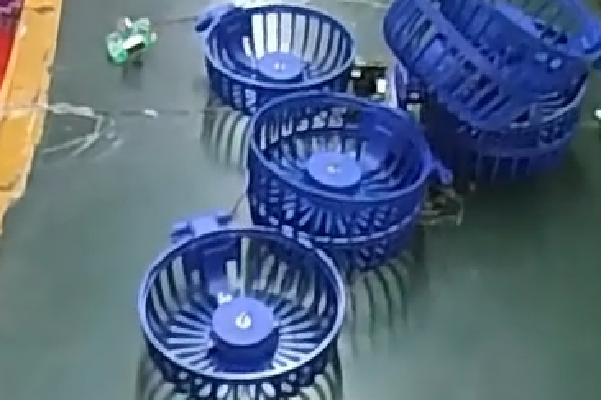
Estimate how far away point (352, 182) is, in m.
0.492
